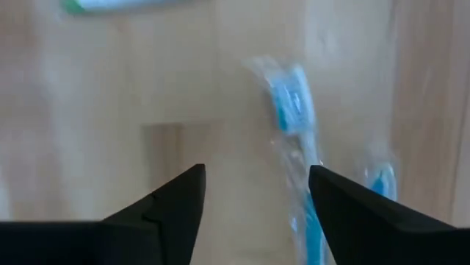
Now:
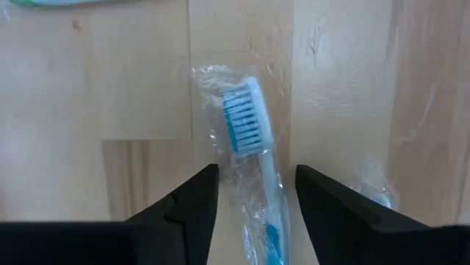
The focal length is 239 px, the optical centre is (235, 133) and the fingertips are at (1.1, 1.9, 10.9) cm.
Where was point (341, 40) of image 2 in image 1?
[346, 33]
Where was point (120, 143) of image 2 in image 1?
[158, 126]
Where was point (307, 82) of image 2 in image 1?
[319, 70]
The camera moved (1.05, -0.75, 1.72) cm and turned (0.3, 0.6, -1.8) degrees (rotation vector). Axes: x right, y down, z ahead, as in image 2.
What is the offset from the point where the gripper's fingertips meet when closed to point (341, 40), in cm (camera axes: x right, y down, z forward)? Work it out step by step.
Same point in image 1: (346, 33)
Lens distortion: small
Corrected for the turn = (346, 33) rotated by (-0.3, -0.6, 1.8) degrees = (346, 38)
Shift in x = 346 - 341 = 5 px, too small to triangulate
Depth ~ 9.7 cm
Right of the camera = (x - centre x) * depth / focal length = (341 - 235) * 9.7 / 239 = 4.3 cm
Down from the camera = (y - centre y) * depth / focal length = (40 - 133) * 9.7 / 239 = -3.8 cm
Offset = (right, down, depth) - fingertips = (4.3, -3.8, 9.7) - (1.1, 1.9, 10.9) = (3.2, -5.7, -1.2) cm
Between the fingers? no
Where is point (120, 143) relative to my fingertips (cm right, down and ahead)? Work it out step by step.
Same point in image 1: (158, 126)
Lens distortion: small
Corrected for the turn = (158, 126) rotated by (-0.3, -0.6, 1.8) degrees = (155, 125)
Shift in x = 155 - 120 = 35 px
Pixels from centre = 155 - 235 = -80 px
Depth = (focal length * move right - pixels from centre * move ahead) / shift = (239 * 1.05 - (-80) * 1.72) / 35 = (250.95 - (-137.6)) / 35 = 388.55 / 35 = 11.1 cm
Right of the camera = (x - centre x) * depth / focal length = (120 - 235) * 11.1 / 239 = -5.3 cm
Down from the camera = (y - centre y) * depth / focal length = (143 - 133) * 11.1 / 239 = 0.5 cm
Offset = (right, down, depth) - fingertips = (-5.3, 0.5, 11.1) - (1.1, 1.9, 10.9) = (-6.4, -1.4, 0.2) cm
Between the fingers? no
